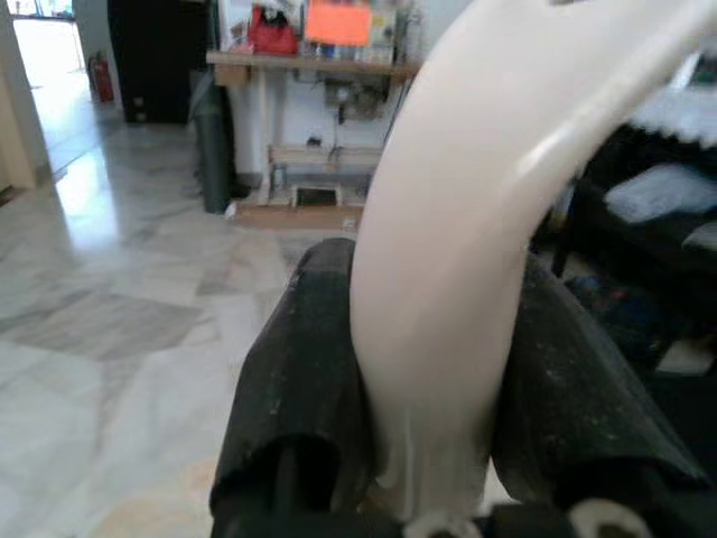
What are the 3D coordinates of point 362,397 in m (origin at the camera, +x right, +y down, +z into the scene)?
(0.001, 0.019, 0.066)

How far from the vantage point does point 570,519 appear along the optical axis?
0.267 ft

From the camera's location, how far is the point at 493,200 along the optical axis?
82 mm

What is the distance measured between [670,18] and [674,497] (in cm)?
7.5

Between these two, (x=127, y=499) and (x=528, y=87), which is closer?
(x=528, y=87)

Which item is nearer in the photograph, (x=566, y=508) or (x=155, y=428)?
(x=566, y=508)

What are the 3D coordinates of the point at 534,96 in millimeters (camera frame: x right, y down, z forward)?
(32, -30, 82)

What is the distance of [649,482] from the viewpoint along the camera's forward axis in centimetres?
7.3

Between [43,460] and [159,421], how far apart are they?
0.216m

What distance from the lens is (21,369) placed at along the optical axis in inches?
44.38

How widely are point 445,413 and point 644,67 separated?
0.062m

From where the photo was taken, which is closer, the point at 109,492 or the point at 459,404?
the point at 459,404

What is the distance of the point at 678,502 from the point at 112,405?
1.171m

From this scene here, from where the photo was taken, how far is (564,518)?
8.3 centimetres

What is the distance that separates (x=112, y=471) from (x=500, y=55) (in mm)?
1049

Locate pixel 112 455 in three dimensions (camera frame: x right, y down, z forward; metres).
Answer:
(-0.496, 0.389, 0.916)

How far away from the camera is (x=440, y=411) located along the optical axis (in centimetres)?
6.4

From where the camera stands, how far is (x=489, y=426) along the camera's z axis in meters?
0.068

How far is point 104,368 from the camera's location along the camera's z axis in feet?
3.739

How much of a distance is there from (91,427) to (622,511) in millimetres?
1132

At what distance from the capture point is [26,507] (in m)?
0.829
